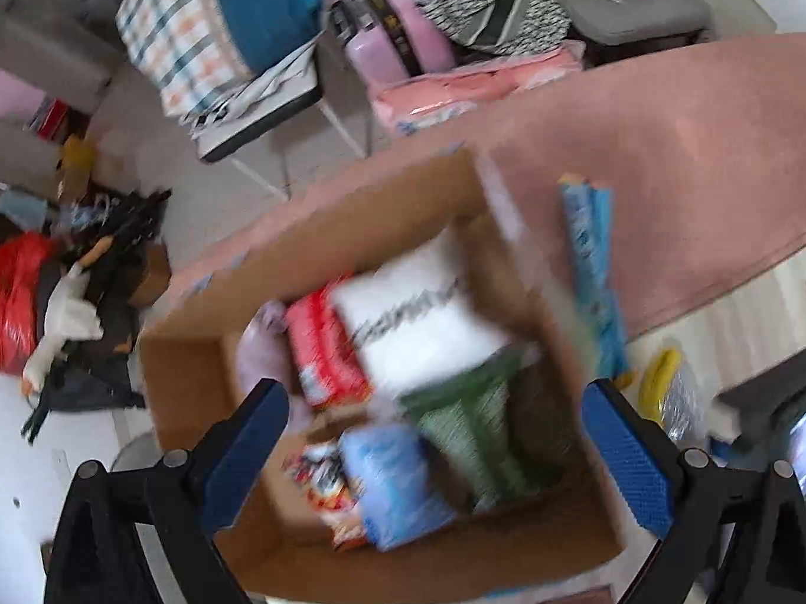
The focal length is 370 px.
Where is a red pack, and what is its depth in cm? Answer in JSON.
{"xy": [324, 352], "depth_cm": 27.4}
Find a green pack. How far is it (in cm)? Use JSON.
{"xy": [477, 433], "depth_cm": 20.4}
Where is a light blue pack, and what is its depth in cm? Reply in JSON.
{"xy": [394, 487], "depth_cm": 21.6}
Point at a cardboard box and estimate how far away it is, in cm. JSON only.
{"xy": [205, 375], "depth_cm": 32.7}
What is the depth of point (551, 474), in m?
0.22
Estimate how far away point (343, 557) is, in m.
0.23
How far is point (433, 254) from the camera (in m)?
0.25
